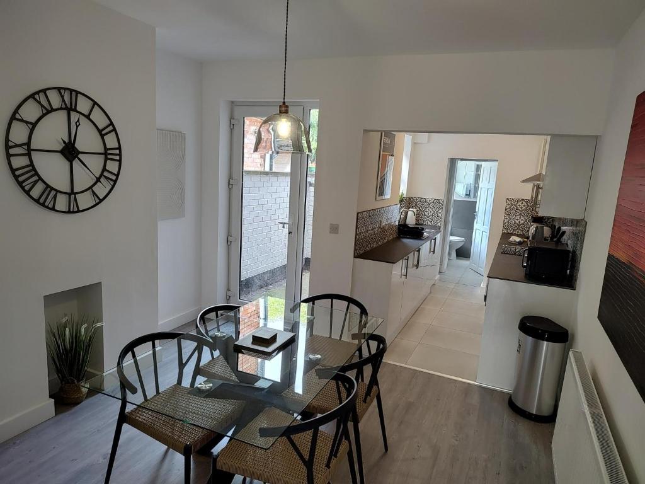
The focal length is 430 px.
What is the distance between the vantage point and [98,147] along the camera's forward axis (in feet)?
9.92

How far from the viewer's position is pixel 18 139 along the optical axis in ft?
8.31

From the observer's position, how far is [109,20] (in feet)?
9.73

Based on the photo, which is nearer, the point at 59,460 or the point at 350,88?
the point at 59,460

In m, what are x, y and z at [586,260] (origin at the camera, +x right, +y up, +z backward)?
(1.88, -0.13, -3.09)

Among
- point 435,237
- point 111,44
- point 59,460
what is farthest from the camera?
point 435,237

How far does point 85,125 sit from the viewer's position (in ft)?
9.54

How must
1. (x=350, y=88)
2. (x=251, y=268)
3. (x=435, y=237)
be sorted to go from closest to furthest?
(x=350, y=88)
(x=251, y=268)
(x=435, y=237)

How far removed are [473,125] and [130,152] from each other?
8.75 ft

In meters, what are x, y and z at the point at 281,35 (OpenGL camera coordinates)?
(-0.30, 1.53, -3.22)

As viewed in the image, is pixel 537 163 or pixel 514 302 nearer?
pixel 514 302

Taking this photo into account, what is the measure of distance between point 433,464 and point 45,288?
8.78 ft

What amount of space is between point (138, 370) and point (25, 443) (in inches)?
43.5

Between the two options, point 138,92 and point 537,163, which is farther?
point 537,163

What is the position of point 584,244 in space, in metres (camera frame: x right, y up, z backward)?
(1.96, -0.02, -3.25)

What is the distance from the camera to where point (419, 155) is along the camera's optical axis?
6816mm

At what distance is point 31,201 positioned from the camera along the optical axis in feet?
8.62

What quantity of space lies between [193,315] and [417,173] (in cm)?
407

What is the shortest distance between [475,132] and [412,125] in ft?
1.68

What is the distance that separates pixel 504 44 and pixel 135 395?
10.6 ft

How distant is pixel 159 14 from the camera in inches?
116

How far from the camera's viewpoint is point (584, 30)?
2.69 meters

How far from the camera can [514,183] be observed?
620 cm
